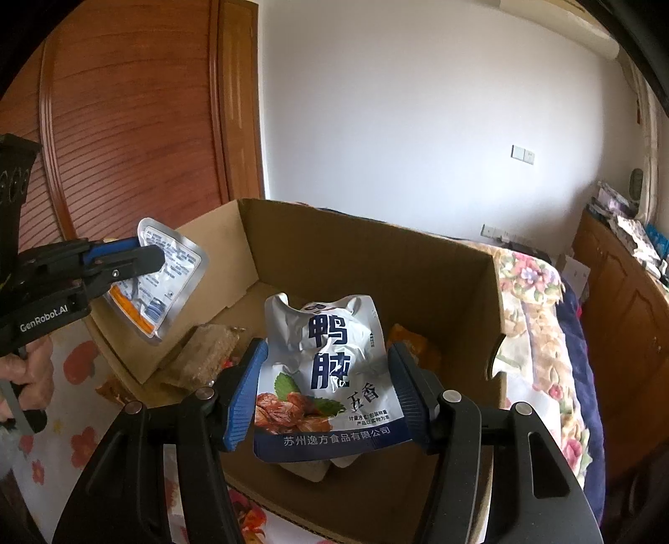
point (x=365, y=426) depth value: 3.5 inches
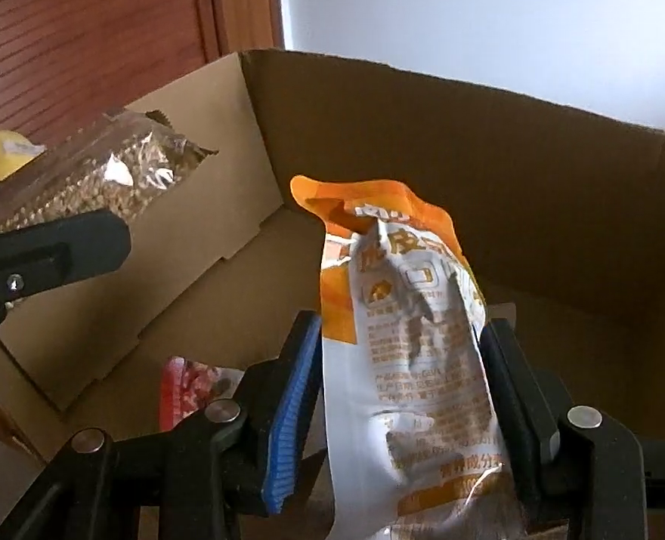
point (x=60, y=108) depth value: 28.8 inches
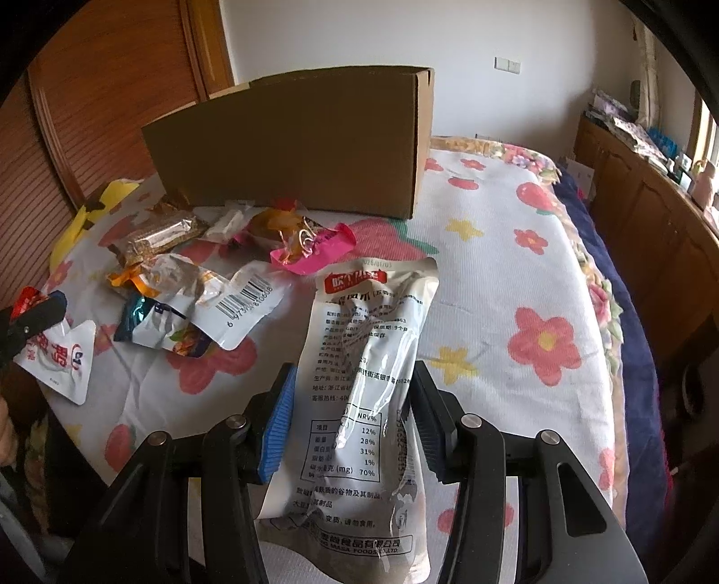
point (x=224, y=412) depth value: 5.1 inches
